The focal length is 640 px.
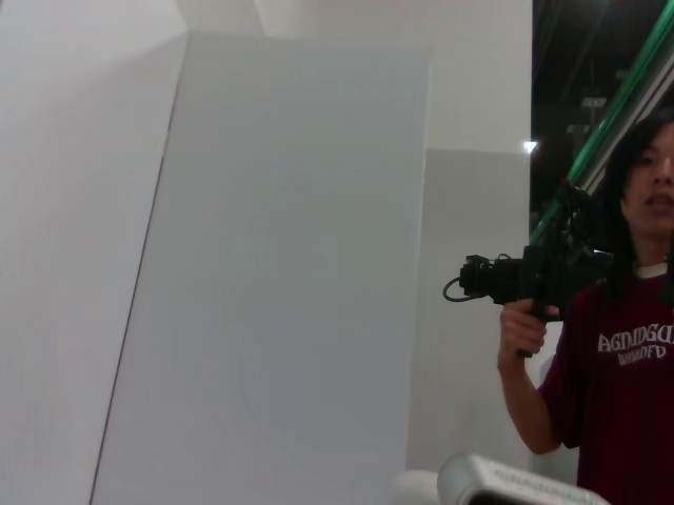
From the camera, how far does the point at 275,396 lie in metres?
0.853

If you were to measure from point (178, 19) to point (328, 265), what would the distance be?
1.474 feet

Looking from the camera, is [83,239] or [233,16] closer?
[83,239]

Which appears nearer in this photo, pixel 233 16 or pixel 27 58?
pixel 27 58

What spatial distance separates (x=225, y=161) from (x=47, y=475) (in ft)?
1.574

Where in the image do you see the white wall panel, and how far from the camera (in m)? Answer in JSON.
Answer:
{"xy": [284, 275], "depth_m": 0.904}

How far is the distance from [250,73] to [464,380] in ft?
3.804

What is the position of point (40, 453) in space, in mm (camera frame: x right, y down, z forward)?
(-308, 212, 691)

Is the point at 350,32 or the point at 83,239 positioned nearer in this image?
the point at 83,239

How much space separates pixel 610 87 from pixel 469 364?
4.055 meters

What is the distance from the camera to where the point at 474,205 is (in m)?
2.028

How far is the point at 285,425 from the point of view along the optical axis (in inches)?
33.17

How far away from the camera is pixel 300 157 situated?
3.151ft

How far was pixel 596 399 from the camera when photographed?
1.075 meters

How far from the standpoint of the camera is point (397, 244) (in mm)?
923

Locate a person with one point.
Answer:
[620,347]

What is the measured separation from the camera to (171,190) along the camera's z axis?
94.0 cm

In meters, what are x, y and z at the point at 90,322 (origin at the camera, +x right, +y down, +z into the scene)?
(-0.289, 0.081, 0.777)

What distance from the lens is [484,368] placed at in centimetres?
183.6
